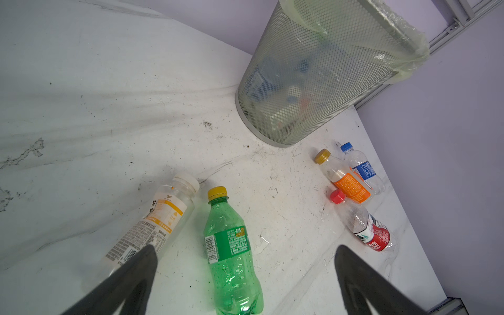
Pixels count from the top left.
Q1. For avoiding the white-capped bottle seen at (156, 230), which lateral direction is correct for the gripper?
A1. Right

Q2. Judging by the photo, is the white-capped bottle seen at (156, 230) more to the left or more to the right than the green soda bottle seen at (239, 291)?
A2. Left

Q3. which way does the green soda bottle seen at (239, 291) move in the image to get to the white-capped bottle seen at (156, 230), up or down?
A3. Up

